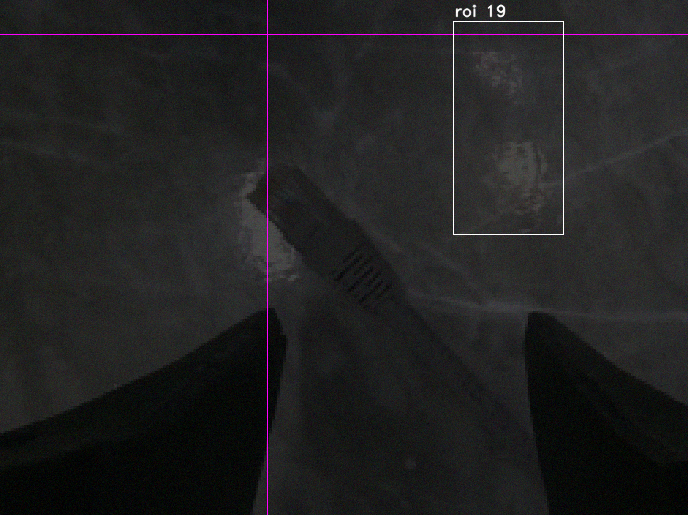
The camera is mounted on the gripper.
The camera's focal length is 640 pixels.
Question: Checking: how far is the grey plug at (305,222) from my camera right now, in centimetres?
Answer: In this image, the depth of the grey plug at (305,222) is roughly 17.2 cm.

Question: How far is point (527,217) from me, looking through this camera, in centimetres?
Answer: In camera coordinates, point (527,217) has a depth of 16.4 cm.

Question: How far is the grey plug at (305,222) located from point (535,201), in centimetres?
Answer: A straight line from the grey plug at (305,222) to point (535,201) would be 6.1 cm long.

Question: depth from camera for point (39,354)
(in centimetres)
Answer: Measured from the camera, point (39,354) is 18.3 cm away.

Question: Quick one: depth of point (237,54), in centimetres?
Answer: The range from the camera to point (237,54) is 17.3 cm.

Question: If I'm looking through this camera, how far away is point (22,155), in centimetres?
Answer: From where the picture was taken, point (22,155) is about 18.2 cm away.

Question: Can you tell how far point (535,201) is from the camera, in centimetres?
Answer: Looking through the camera, point (535,201) is about 16.4 cm away.

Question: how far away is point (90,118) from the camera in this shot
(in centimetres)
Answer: Relative to the camera, point (90,118) sits at a depth of 17.9 cm.

